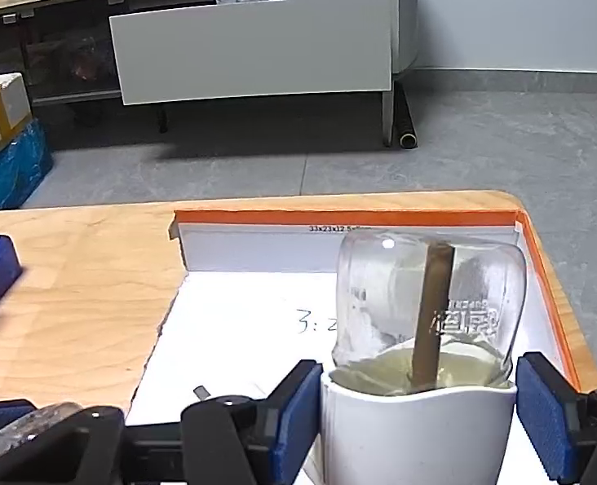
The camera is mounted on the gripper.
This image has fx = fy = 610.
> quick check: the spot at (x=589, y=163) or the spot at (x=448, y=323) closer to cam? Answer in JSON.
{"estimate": "spot at (x=448, y=323)"}
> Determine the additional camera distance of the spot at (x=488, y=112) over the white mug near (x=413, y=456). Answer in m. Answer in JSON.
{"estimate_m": 1.45}
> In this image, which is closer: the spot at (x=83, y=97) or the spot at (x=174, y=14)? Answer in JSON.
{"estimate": "spot at (x=174, y=14)"}
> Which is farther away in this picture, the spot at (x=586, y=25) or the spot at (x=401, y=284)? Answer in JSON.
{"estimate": "spot at (x=586, y=25)"}
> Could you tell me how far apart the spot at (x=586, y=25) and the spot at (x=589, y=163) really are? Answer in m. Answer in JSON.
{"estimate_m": 0.50}
